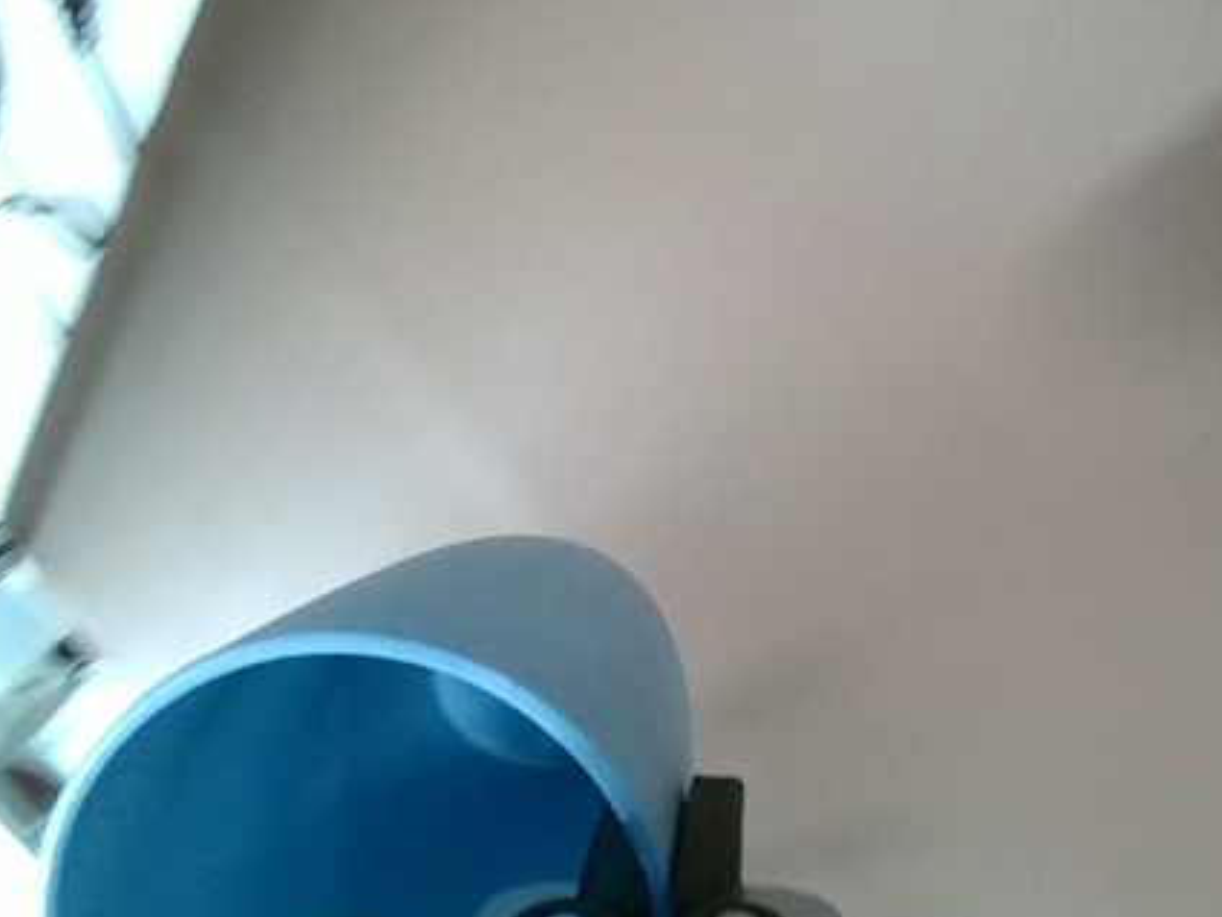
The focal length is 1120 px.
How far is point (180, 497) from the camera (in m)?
0.894
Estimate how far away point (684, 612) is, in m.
0.648
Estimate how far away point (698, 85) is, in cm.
46.3
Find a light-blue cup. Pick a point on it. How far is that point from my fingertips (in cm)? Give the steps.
Where the fingertips would meet: at (683, 843), depth ≈ 16.4 cm
Light-blue cup: at (407, 756), depth ≈ 21.5 cm
Ahead = object depth - fingertip depth = 21.5 - 16.4 = 5.1 cm
Right of the fingertips ≈ -5.7 cm
Down from the fingertips ≈ 0.2 cm
Total distance = √(ahead² + right² + down²) = √(5.1² + (-5.7)² + 0.2²) = 7.7 cm
